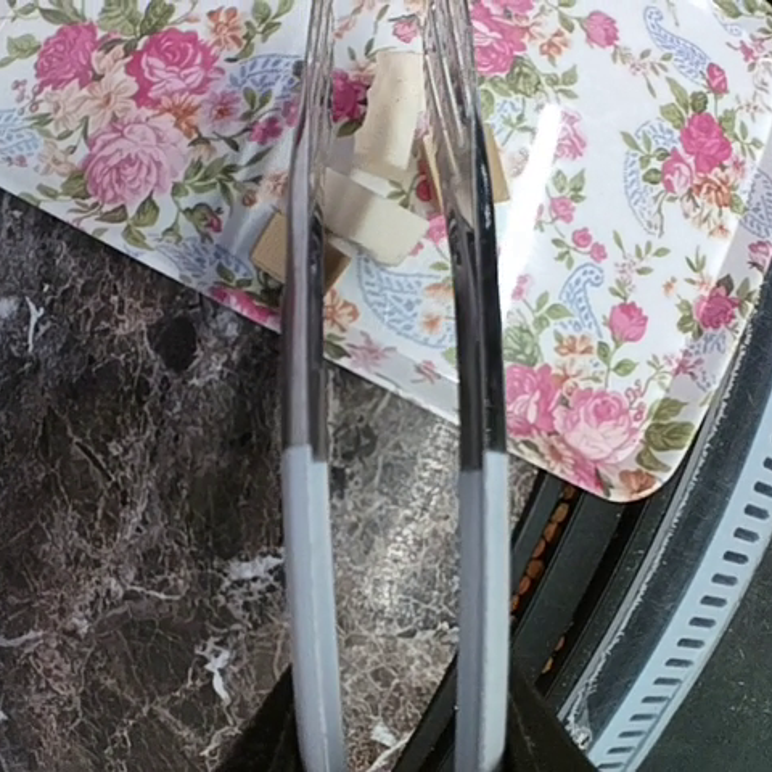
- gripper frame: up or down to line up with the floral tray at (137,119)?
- up
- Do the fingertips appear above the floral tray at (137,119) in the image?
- no
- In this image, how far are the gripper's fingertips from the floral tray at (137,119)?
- 16.9 centimetres
